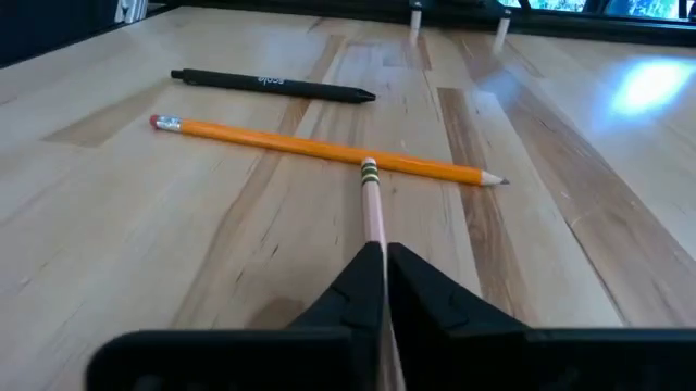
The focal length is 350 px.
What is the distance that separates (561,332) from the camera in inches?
1.39

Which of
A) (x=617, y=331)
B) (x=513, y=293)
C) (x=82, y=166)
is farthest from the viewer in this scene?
(x=82, y=166)

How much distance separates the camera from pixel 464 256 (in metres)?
0.14

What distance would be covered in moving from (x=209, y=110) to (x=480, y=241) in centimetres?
20.7

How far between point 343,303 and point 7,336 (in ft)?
0.41

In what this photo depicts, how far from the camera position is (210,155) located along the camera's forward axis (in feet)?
0.68

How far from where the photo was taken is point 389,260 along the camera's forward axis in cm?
9.2

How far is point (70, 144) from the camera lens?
0.689 ft

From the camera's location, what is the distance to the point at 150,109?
0.831 feet

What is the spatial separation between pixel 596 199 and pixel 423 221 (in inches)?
4.27

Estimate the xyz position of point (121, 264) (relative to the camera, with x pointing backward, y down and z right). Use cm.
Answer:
(-14.0, 2.7, -9.4)

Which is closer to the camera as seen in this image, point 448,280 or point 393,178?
point 448,280

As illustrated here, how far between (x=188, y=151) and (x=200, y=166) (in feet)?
0.07

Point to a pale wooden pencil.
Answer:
[372,213]

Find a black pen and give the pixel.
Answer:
(273, 86)

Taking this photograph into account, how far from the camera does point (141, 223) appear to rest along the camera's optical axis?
16.0cm

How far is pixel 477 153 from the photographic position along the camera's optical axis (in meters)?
0.22

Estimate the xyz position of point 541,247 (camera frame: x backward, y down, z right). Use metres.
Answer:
(-0.157, 0.023, 0.084)

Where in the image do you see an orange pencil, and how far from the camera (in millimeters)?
(326, 147), 204 millimeters

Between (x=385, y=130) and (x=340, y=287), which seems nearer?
(x=340, y=287)
